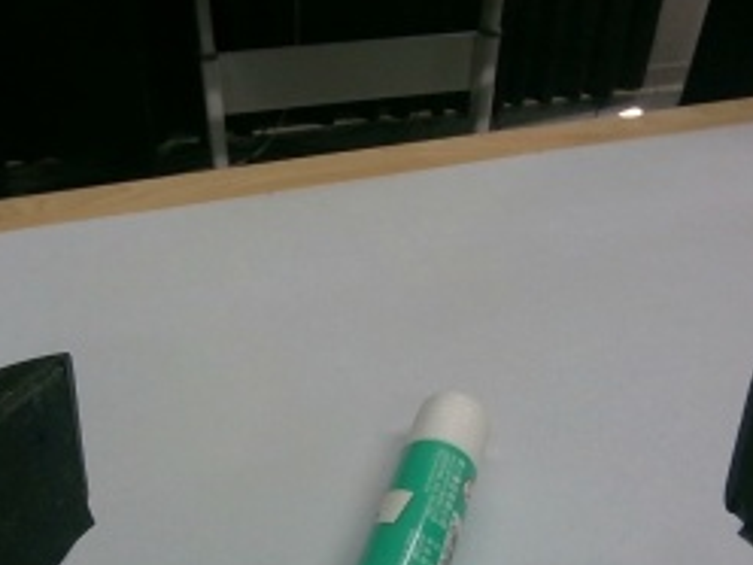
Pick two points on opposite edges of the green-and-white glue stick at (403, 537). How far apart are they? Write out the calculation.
Actual span ≈ 2.2 cm
Endpoints: (376, 528), (451, 553)
Apparent span = √((451 - 376)² + (553 - 528)²) = 79 px
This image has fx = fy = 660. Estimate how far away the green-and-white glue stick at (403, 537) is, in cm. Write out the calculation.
Depth = focal length × actual span / apparent span = 660 × 2.2 / 79 = 18.4 cm
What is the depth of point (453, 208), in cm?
40.3
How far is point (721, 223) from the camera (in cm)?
38.8
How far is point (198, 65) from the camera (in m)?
1.60
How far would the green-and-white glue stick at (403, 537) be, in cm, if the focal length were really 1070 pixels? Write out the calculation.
Depth = focal length × actual span / apparent span = 1070 × 2.2 / 79 = 29.8 cm
